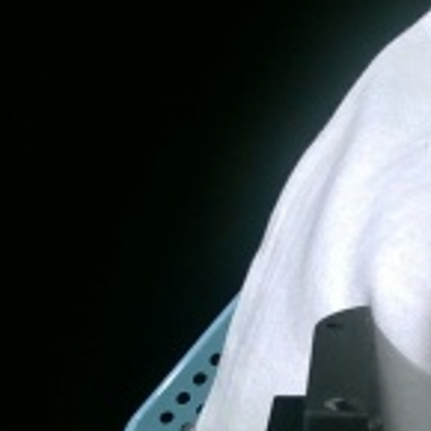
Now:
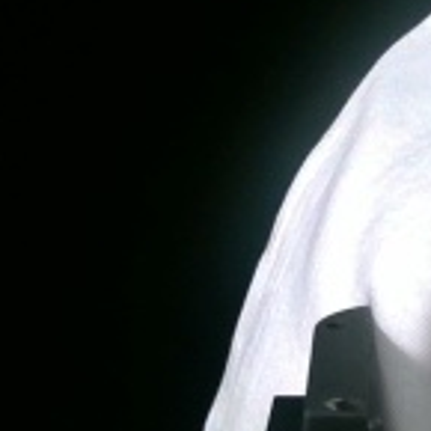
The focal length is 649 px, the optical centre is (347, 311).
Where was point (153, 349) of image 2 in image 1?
[100, 367]
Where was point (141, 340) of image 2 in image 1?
[89, 358]
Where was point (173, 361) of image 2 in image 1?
[120, 379]
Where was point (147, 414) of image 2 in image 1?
out of view
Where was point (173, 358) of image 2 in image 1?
[120, 376]
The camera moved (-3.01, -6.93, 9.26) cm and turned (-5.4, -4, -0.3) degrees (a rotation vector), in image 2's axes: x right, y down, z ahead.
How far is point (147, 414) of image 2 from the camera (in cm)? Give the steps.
In image 1: out of view, so can't triangulate
Estimated depth ≈ 107.8 cm
